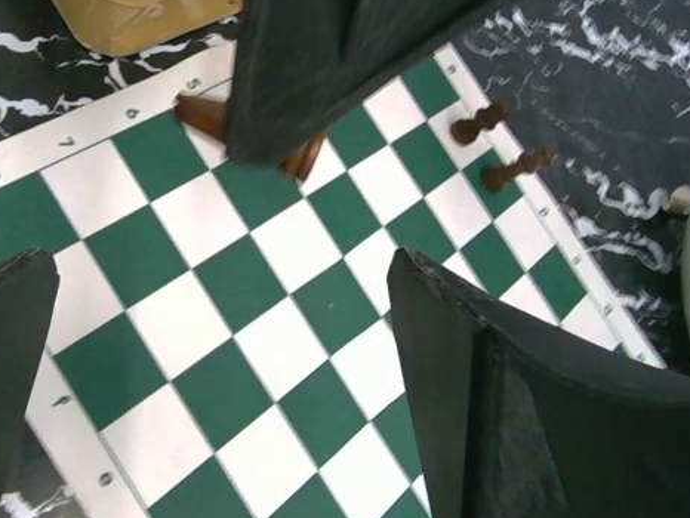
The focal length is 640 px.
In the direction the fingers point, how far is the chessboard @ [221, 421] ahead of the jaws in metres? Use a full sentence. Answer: Ignoring sideways offset, the chessboard @ [221, 421] is ahead of the fingertips along the gripper's pointing direction by 0.021 meters.
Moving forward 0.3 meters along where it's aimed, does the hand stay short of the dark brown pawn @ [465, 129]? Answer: no
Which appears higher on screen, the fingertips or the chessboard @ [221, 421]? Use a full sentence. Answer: The fingertips are higher in the image.
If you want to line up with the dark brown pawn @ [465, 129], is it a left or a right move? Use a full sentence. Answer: The side of the gripper that the dark brown pawn @ [465, 129] is on is the right.
